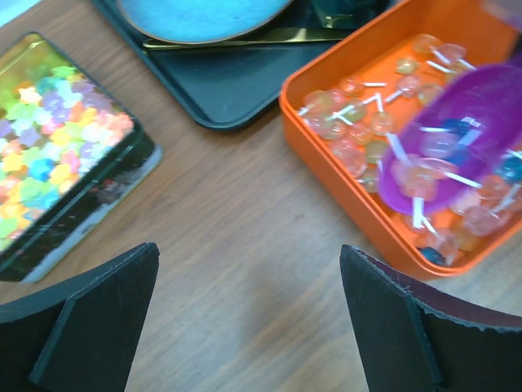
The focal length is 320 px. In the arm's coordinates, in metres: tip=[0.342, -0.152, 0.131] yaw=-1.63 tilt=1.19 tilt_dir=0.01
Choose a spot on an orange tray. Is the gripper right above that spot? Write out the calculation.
Orange tray: pixel (369, 55)
Spot straight below the gripper: (276, 277)
Error right in the picture ≈ 0.091 m
Error up in the picture ≈ 0.197 m
Picture right, in the arm's axes = (cos(yaw), sin(yaw)) = (cos(-1.63), sin(-1.63)) = (-0.059, -0.998)
Picture up, in the arm's axes = (-sin(yaw), cos(yaw)) = (0.998, -0.059)
Move = error right * picture right + error up * picture up = 0.091 * (-0.059, -0.998) + 0.197 * (0.998, -0.059) = (0.191, -0.102) m
Target = tip + move = (0.342, -0.152) + (0.191, -0.102) = (0.533, -0.254) m
Length of the move = sqrt(0.191^2 + (-0.102)^2) = 0.217 m
Lined up (within 0.02 m)? 0.217 >= 0.02, so no
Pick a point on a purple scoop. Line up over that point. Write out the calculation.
Purple scoop: pixel (486, 95)
Spot straight below the gripper: (276, 277)
Error right in the picture ≈ 0.156 m
Error up in the picture ≈ 0.114 m
Picture right, in the arm's axes = (cos(yaw), sin(yaw)) = (cos(-1.63), sin(-1.63)) = (-0.059, -0.998)
Picture up, in the arm's axes = (-sin(yaw), cos(yaw)) = (0.998, -0.059)
Move = error right * picture right + error up * picture up = 0.156 * (-0.059, -0.998) + 0.114 * (0.998, -0.059) = (0.105, -0.162) m
Target = tip + move = (0.342, -0.152) + (0.105, -0.162) = (0.447, -0.314) m
Length of the move = sqrt(0.105^2 + (-0.162)^2) = 0.193 m
Lined up already (within 0.02 m)? 0.193 >= 0.02, so no
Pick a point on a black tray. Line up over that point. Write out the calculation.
Black tray: pixel (225, 87)
Spot straight below the gripper: (276, 277)
Error right in the picture ≈ -0.048 m
Error up in the picture ≈ 0.185 m
Picture right, in the arm's axes = (cos(yaw), sin(yaw)) = (cos(-1.63), sin(-1.63)) = (-0.059, -0.998)
Picture up, in the arm's axes = (-sin(yaw), cos(yaw)) = (0.998, -0.059)
Move = error right * picture right + error up * picture up = -0.048 * (-0.059, -0.998) + 0.185 * (0.998, -0.059) = (0.187, 0.037) m
Target = tip + move = (0.342, -0.152) + (0.187, 0.037) = (0.529, -0.115) m
Length of the move = sqrt(0.187^2 + 0.037^2) = 0.191 m
Lined up already (within 0.02 m)? 0.191 >= 0.02, so no
